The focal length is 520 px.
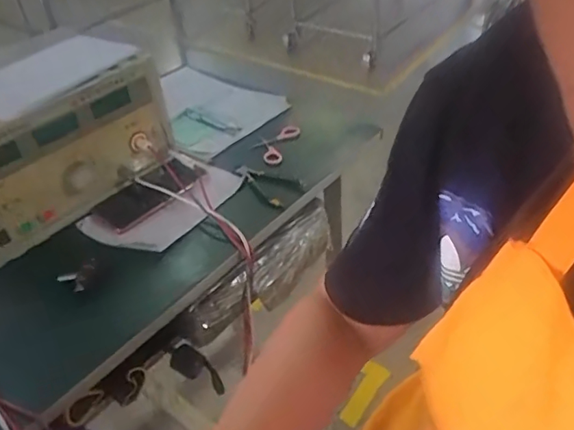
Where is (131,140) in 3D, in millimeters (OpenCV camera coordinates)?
(-239, -115, 793)

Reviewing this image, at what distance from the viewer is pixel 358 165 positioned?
87.5cm

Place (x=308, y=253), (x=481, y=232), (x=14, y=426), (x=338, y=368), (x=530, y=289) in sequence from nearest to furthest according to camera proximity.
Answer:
(x=530, y=289) < (x=481, y=232) < (x=338, y=368) < (x=14, y=426) < (x=308, y=253)

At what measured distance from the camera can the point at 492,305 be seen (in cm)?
23.7

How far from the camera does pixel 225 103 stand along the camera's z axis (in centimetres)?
100.2

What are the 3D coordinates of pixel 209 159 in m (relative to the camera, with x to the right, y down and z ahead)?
(-0.127, -0.091, 0.842)

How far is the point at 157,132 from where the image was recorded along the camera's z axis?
2.805 feet

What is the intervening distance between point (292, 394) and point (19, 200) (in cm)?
51.4

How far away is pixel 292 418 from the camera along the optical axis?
338mm

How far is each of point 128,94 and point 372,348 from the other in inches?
22.01

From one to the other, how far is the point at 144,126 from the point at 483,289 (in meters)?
0.678

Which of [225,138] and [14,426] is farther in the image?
[225,138]

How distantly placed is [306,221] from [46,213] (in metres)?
0.402

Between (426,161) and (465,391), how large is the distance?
12.2cm

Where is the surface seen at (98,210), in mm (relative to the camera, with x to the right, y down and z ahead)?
(-281, -7, 770)

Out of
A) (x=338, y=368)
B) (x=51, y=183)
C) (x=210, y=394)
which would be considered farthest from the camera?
(x=210, y=394)

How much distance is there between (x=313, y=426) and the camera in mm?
349

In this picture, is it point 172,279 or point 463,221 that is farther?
point 172,279

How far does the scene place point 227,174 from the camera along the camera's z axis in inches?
31.55

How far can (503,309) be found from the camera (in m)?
0.232

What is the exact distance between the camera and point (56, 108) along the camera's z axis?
69.1cm

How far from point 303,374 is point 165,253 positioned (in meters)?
0.367

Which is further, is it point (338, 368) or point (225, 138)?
point (225, 138)
